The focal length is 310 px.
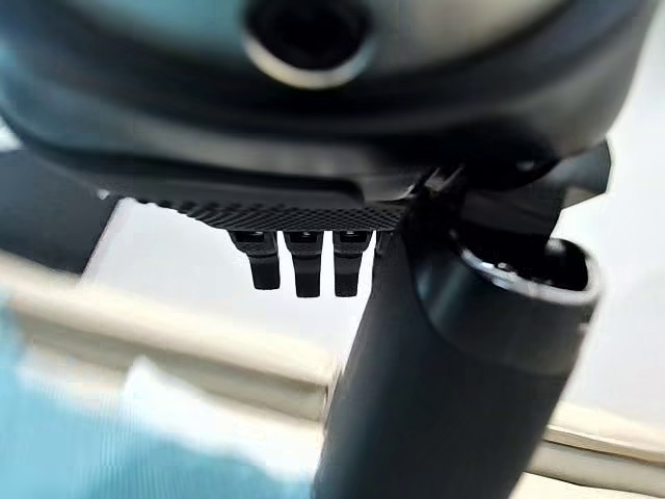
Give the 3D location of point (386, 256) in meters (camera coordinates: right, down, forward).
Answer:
(0.010, -0.001, 0.079)

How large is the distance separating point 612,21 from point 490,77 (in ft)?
0.06

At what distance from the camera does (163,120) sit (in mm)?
52

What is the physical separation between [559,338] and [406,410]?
1.48 inches

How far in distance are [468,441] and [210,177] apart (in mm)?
83

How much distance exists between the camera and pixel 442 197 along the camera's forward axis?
66 mm

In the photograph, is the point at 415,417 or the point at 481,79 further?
the point at 415,417

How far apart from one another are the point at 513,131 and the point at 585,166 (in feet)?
0.07

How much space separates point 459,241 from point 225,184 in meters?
0.05

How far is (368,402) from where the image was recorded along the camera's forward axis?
0.269ft

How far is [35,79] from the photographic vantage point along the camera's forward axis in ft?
0.15

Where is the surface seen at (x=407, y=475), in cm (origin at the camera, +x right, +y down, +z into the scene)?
(1.5, 5.4, 8.0)

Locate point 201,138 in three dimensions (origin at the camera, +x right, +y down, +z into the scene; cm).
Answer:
(-2.5, -2.1, 5.5)

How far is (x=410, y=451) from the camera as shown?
0.08 metres

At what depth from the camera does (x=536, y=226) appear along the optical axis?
6.4cm

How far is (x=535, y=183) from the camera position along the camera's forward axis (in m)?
0.06

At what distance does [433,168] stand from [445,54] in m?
0.02

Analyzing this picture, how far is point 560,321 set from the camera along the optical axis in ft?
0.21

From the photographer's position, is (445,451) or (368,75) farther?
(445,451)

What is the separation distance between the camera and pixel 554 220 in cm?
6.5
